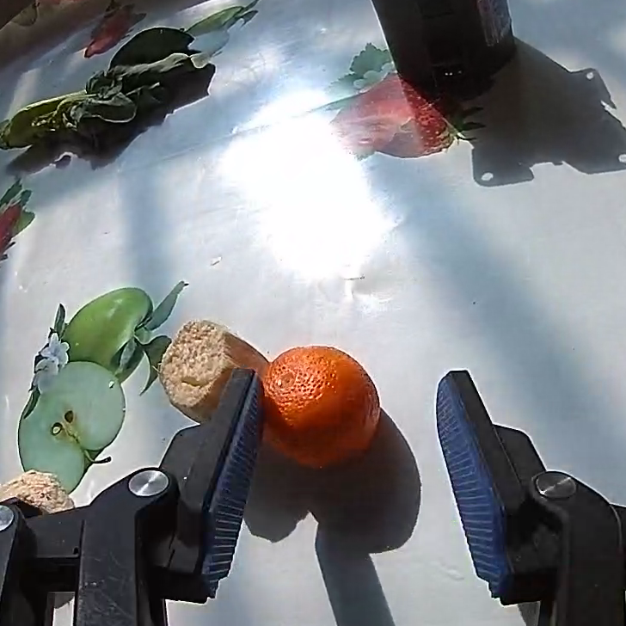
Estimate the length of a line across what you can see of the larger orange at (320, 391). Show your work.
Real size ≈ 3.0 cm
Opposite edges: (318, 346), (325, 466)
Apparent size = √((325 − 318)² + (466 − 346)²) = 120 px
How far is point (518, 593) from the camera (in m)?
0.063
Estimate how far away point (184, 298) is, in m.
0.195
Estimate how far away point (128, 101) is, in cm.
29.1
